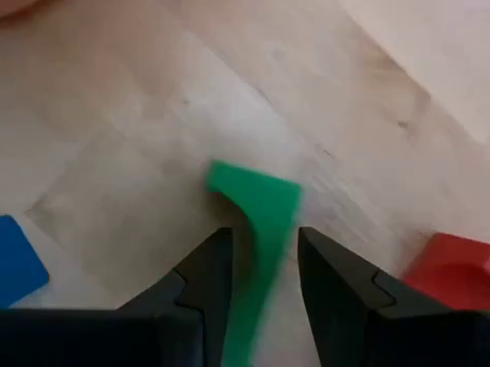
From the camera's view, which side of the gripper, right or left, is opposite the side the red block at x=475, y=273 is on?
Left
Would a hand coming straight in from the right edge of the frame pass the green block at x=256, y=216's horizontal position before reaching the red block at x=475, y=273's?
No
